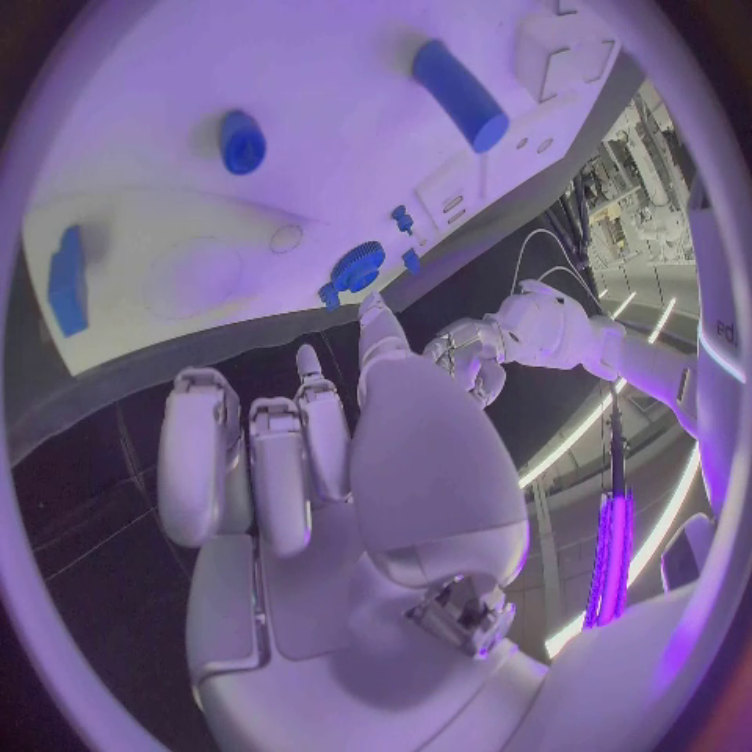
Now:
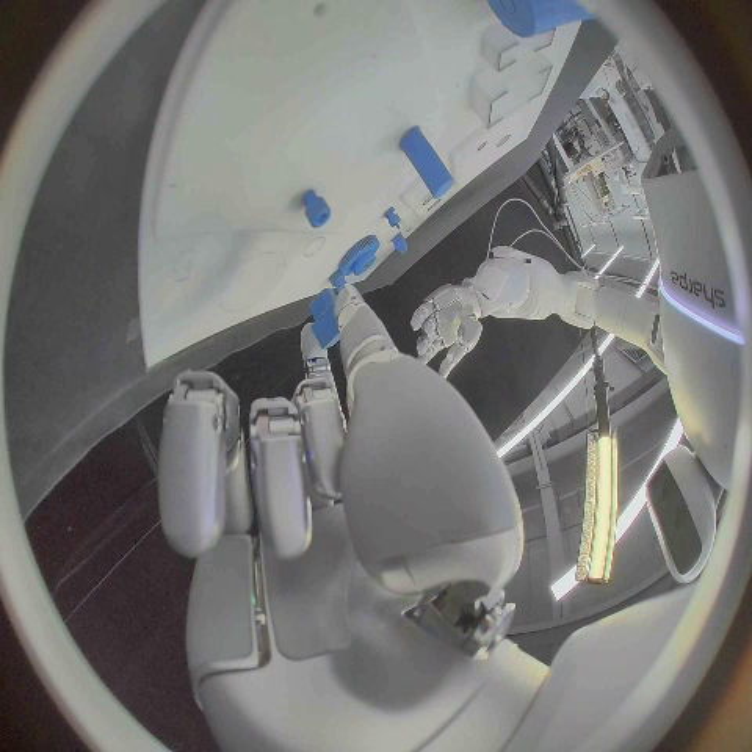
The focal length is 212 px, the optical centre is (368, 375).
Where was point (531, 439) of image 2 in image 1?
[535, 485]
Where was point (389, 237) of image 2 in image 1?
[398, 250]
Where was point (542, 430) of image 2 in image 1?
[546, 476]
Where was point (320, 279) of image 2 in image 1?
[305, 291]
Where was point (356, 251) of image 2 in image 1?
[353, 259]
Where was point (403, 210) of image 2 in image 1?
[417, 214]
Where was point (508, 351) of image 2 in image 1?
[518, 395]
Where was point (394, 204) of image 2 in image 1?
[405, 201]
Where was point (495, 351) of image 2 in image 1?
[505, 394]
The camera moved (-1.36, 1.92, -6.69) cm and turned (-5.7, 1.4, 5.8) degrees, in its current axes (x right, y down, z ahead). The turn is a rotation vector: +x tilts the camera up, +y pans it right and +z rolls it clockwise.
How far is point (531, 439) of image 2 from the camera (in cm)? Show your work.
In image 1: (535, 485)
Lens distortion: too large to triangulate
Depth: about 235.1 cm
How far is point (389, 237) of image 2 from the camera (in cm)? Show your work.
In image 1: (398, 250)
Lens distortion: too large to triangulate
Depth: about 31.0 cm
